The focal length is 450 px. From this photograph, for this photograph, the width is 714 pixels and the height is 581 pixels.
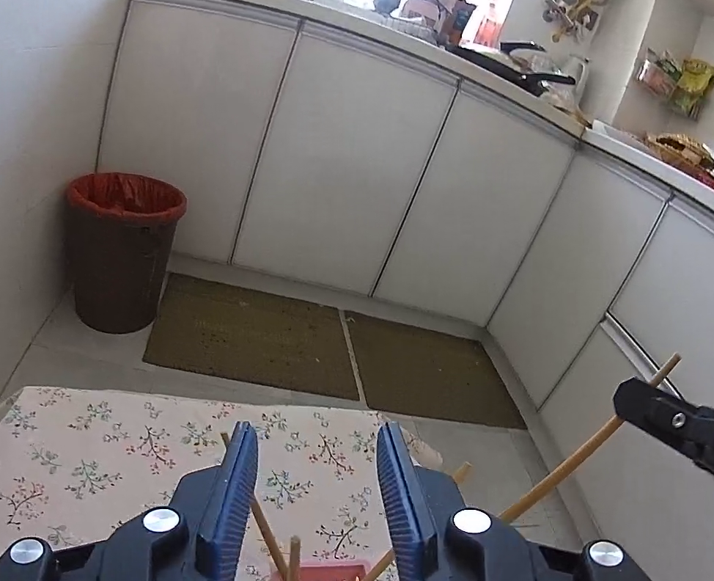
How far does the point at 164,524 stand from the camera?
72 millimetres

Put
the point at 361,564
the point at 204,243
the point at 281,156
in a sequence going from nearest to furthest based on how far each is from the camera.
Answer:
the point at 361,564 < the point at 281,156 < the point at 204,243

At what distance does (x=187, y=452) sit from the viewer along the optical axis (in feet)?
1.397

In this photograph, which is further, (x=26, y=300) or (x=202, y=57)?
(x=202, y=57)

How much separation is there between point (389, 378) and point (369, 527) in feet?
2.331

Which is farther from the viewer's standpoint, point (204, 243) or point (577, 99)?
point (577, 99)

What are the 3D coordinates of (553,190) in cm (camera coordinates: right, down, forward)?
(56.4, -29.2, 119.2)

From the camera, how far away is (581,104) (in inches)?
58.37

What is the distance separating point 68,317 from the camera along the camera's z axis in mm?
884

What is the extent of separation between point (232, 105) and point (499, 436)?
1.045 metres

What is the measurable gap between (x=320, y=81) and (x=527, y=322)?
0.837 metres

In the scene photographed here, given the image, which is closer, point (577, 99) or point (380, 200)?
point (380, 200)

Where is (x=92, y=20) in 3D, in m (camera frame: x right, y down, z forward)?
(-0.486, -0.531, 0.641)

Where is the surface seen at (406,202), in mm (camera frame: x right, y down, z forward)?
(129, -229, 1155)

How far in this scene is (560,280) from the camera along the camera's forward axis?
112.3 cm

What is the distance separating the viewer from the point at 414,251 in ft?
4.055

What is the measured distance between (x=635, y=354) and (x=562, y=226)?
44.8 cm

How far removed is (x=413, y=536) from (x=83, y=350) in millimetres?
952

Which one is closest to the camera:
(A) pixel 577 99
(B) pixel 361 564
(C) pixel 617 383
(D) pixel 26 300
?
(B) pixel 361 564

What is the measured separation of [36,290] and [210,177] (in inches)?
19.31

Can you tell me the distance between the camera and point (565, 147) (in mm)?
1128

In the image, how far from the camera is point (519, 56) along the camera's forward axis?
4.060ft

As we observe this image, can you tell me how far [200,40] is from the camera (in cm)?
86.3
